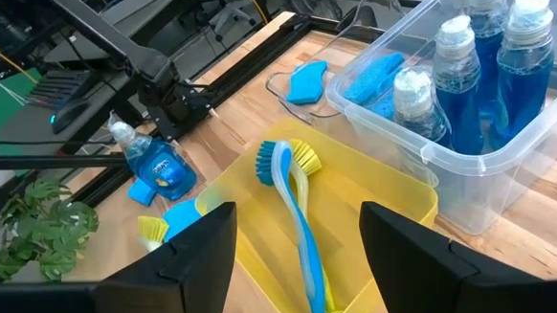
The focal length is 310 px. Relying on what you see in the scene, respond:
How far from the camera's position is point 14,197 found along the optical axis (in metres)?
0.55

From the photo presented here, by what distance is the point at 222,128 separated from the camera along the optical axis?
25.35 inches

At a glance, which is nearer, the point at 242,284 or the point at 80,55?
the point at 242,284

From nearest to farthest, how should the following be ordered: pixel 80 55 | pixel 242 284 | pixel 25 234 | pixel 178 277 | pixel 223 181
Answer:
1. pixel 178 277
2. pixel 242 284
3. pixel 223 181
4. pixel 25 234
5. pixel 80 55

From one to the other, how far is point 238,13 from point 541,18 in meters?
3.57

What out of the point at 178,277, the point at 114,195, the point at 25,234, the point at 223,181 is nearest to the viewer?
the point at 178,277

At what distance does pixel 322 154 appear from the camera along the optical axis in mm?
442

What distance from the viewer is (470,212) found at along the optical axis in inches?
11.80

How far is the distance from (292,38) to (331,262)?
1.839 feet

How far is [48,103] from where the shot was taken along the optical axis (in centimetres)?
102.0

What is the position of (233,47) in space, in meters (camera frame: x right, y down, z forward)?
(-0.463, -1.115, 3.173)

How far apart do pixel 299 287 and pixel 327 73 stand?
40.8 cm

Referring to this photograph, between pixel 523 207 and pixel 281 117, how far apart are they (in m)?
0.38

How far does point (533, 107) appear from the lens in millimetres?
299

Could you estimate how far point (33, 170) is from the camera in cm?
60.9

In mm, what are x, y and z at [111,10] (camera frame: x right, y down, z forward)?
(-559, -490, 1027)

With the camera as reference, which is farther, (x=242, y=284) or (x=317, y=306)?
(x=242, y=284)

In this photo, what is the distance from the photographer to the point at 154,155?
1.638ft

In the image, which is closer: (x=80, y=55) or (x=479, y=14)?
(x=479, y=14)

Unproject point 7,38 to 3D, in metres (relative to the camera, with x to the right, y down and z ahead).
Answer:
(-2.691, -1.166, 3.021)

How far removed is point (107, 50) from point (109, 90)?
1.269ft

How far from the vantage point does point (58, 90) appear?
1049 mm

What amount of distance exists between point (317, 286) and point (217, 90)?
1.783 feet
